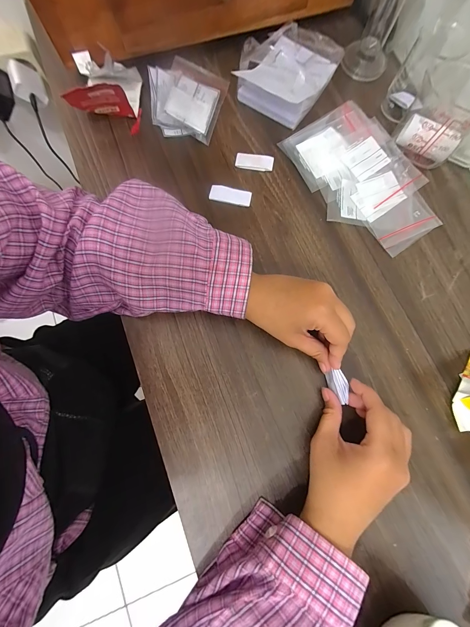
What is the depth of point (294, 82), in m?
0.292
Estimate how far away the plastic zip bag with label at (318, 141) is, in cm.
32.0
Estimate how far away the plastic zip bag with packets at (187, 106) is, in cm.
32.0
